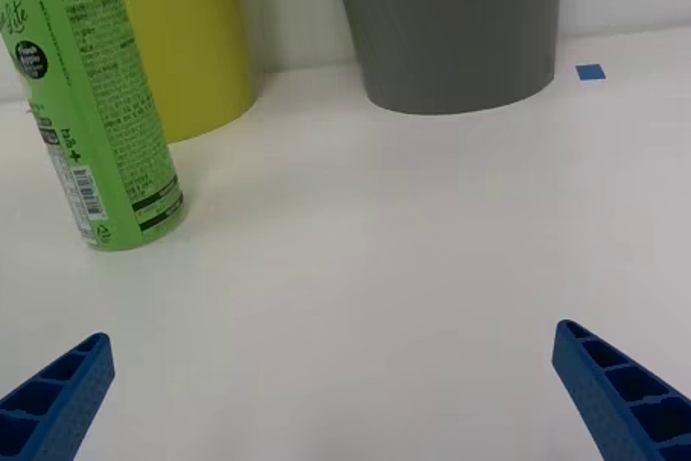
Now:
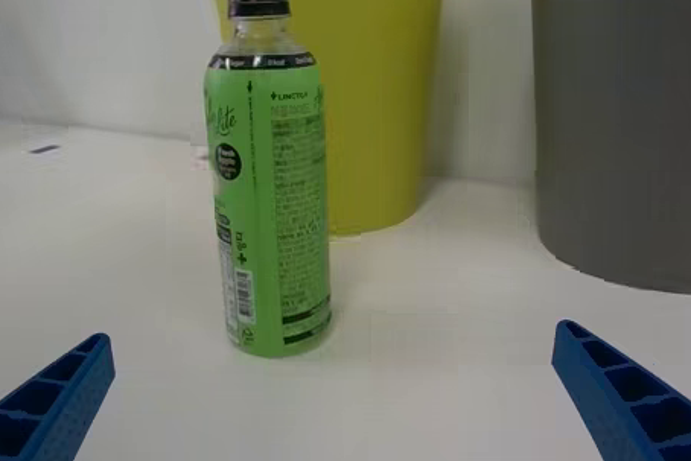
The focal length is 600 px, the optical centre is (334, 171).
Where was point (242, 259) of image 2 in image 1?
[76, 156]
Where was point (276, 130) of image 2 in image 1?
[72, 15]
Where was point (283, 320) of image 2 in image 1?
[134, 207]
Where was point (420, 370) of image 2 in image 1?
[274, 219]
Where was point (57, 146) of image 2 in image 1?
out of view
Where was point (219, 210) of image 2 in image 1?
[40, 114]
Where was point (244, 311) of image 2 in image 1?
[92, 209]
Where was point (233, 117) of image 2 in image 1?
[23, 11]
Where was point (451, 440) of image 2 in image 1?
[308, 260]
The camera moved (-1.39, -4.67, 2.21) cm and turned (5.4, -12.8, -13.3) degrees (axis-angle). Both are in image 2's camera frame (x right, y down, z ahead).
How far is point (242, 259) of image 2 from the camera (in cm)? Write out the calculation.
Same point in image 1: (76, 156)
Lens distortion: small
Corrected for the turn = (76, 156) rotated by (-5.4, 12.8, 13.3) degrees = (226, 171)
Parallax in y = 171 − 259 = -88 px
Pixels from centre = 171 − 171 = 0 px
Depth = (focal length × move down − pixels from centre × move ahead) / parallax = (600 × (-4.67) − 0 × 2.21) / (-88) = (-2802 − 0) / (-88) = -2802 / (-88) = 31.8 cm
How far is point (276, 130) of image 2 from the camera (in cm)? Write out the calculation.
Same point in image 1: (72, 15)
Lens distortion: small
Corrected for the turn = (72, 15) rotated by (-5.4, 12.8, 13.3) degrees = (255, 45)
Parallax in y = 45 − 130 = -85 px
Pixels from centre = 45 − 171 = -126 px
Depth = (focal length × move down − pixels from centre × move ahead) / parallax = (600 × (-4.67) − (-126) × 2.21) / (-85) = (-2802 − (-278.46)) / (-85) = -2523.54 / (-85) = 29.7 cm
